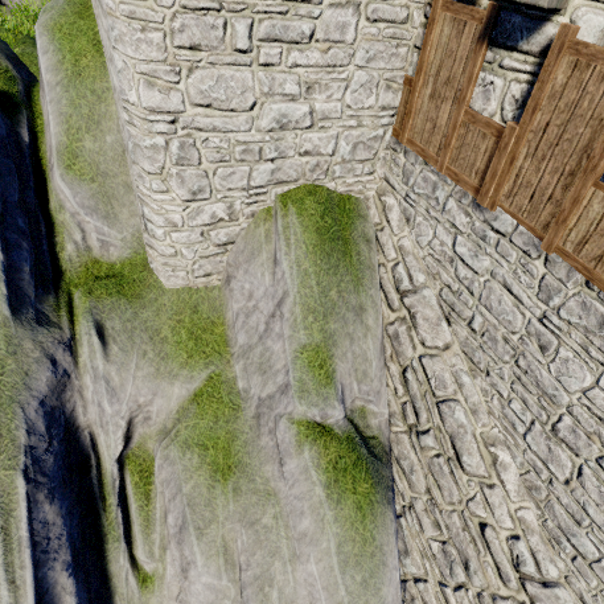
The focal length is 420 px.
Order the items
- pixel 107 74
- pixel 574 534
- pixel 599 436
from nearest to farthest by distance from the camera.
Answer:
pixel 599 436, pixel 574 534, pixel 107 74

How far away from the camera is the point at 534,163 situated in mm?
4642

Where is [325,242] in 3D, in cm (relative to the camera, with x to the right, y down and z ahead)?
(40, -99, 680)

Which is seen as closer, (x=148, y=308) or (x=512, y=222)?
(x=512, y=222)

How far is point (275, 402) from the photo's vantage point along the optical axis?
6663 mm

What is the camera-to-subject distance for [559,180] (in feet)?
14.5

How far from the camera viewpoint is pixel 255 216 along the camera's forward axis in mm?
6950

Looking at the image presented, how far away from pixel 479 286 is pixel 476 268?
0.84ft

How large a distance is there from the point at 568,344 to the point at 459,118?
3.23 m

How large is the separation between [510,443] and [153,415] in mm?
5710

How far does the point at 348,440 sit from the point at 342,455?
0.24 meters

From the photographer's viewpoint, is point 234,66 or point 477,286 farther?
point 477,286

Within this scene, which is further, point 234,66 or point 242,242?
point 242,242

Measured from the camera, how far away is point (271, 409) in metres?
6.72

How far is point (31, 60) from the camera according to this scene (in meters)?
15.8

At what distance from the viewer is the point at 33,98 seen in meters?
8.13

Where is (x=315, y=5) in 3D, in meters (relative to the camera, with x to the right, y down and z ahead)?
(0.17, -3.79, 5.03)

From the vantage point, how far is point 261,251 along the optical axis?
6.89 metres

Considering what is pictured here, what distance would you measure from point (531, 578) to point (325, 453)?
3.43 meters

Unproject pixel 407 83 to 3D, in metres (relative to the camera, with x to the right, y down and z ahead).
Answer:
(1.66, -3.43, 6.20)

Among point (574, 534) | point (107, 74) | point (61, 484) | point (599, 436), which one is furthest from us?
point (107, 74)

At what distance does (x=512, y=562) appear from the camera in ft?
21.5

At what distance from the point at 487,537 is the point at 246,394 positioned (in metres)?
4.34
